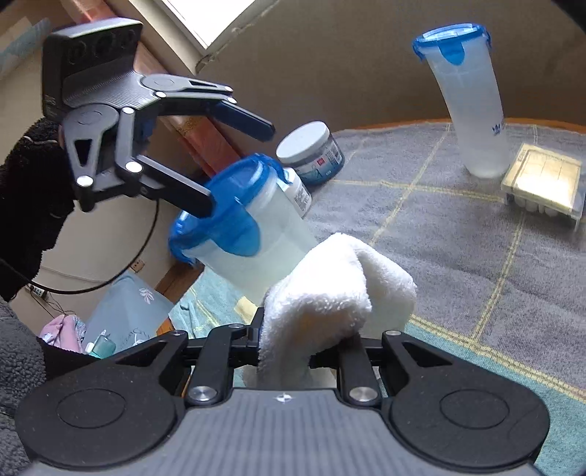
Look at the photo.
Okay, the spot at x=170, y=325 versus the spot at x=148, y=462: which one's closer to the camera? Reply in plain English.
Answer:
I'd say the spot at x=148, y=462.
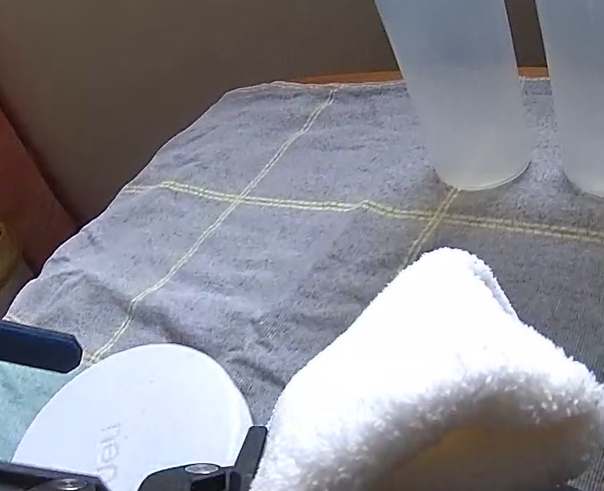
Okay, the spot at x=479, y=475 versus the spot at x=438, y=145: which one's closer to the camera? Reply in plain English.
Answer:
I'd say the spot at x=479, y=475.
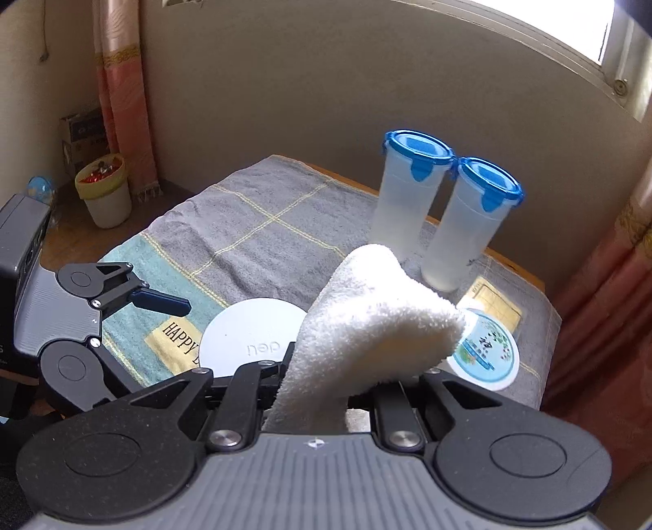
Okay, the spot at x=110, y=226 versus the spot at x=424, y=273: which one's closer to the camera? Reply in plain English.
Answer:
I'd say the spot at x=424, y=273.
